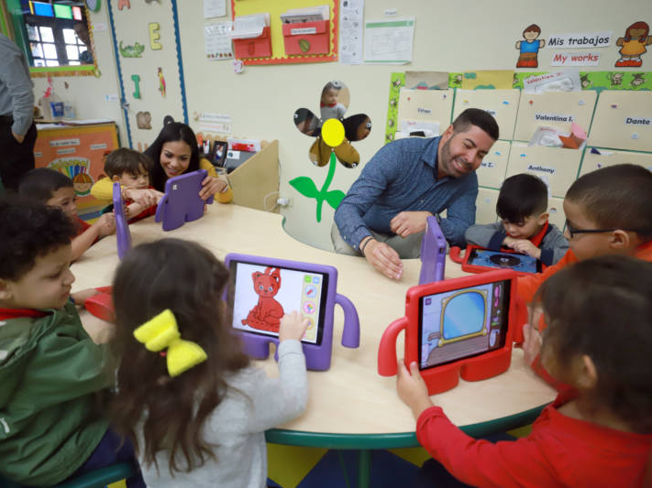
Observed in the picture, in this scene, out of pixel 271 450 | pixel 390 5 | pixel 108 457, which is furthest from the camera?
pixel 390 5

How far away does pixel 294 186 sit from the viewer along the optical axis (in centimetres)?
303

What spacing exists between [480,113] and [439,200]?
0.43m

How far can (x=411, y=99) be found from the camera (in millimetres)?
2296

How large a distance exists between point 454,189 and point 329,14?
1321mm

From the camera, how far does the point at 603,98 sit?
1.82 m

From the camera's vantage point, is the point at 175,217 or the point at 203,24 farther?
the point at 203,24

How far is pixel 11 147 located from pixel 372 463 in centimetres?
313

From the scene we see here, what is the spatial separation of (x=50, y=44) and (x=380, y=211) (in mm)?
4110

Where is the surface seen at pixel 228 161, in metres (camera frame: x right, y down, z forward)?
(-0.75, -0.64, 3.15)

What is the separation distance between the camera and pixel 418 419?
80cm

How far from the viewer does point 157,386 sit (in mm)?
701

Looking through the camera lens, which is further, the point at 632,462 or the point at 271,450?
the point at 271,450

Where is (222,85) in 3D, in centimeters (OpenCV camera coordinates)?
(-78, -120, 307)

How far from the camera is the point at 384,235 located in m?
2.10

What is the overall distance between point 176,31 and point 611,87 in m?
2.89

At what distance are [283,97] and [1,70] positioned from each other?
72.4 inches

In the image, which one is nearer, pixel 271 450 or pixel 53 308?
pixel 53 308

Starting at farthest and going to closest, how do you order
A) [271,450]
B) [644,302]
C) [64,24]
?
[64,24]
[271,450]
[644,302]

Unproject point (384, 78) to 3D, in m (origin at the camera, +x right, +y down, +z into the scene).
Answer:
(0.33, -0.95, 2.36)

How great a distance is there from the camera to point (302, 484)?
55.2 inches

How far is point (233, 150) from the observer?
3156 millimetres

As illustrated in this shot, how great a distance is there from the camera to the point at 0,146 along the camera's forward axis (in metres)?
2.82
